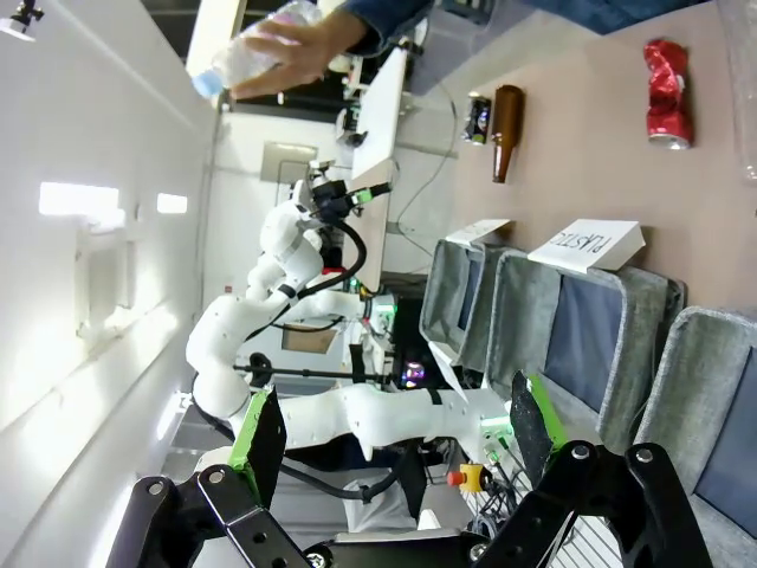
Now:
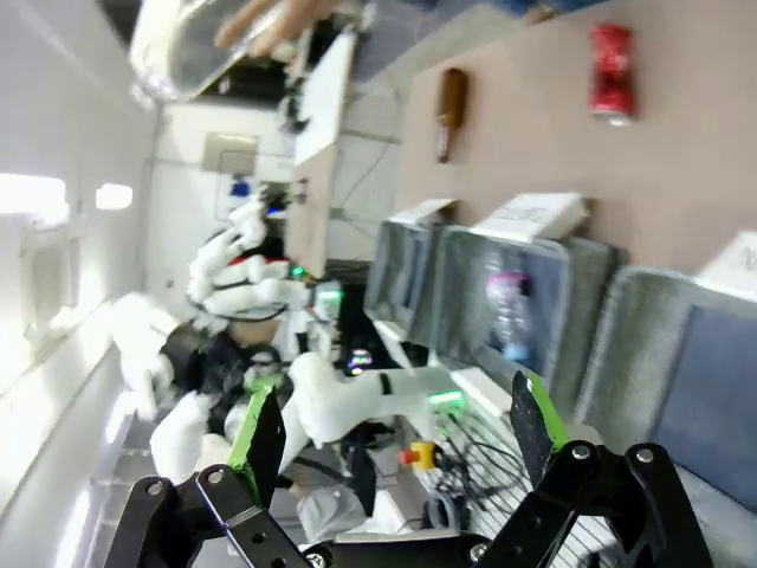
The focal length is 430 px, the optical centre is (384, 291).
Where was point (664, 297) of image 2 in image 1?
[722, 339]
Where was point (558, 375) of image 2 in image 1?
[612, 414]
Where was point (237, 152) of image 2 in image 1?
[295, 162]
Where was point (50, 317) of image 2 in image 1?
[104, 317]
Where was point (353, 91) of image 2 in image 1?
[409, 105]
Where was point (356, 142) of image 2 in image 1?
[413, 156]
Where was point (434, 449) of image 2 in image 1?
[483, 472]
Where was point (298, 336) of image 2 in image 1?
[352, 348]
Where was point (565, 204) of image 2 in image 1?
[624, 233]
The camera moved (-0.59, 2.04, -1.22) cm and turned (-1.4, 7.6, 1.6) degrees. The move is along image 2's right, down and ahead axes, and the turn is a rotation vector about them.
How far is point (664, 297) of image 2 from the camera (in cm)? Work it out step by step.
In image 1: (722, 339)
Lens distortion: too large to triangulate
Depth by eye ≈ 35.6 cm
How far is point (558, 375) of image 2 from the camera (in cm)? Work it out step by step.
In image 1: (612, 414)
Lens distortion: too large to triangulate
Depth by eye ≈ 42.4 cm
